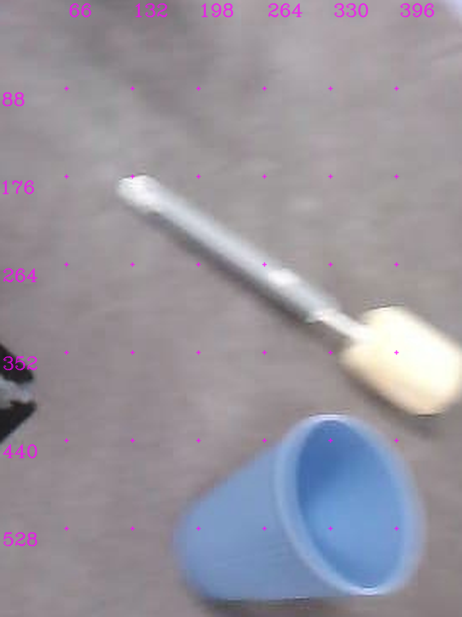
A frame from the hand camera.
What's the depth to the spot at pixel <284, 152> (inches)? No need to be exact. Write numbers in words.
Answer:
twenty-four inches
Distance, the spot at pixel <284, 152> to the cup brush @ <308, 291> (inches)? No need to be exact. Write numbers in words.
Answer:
six inches
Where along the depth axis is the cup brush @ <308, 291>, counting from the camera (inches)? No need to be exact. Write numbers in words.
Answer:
twenty-one inches
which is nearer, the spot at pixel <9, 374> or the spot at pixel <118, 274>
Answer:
the spot at pixel <9, 374>
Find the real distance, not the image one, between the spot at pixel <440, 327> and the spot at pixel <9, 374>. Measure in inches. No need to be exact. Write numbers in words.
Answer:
twenty-two inches
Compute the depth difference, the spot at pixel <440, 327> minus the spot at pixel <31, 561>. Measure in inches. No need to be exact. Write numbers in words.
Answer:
eleven inches
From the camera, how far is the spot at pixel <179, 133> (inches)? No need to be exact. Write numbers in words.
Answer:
twenty-two inches
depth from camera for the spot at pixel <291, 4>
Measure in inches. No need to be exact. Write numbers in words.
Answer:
twenty-eight inches
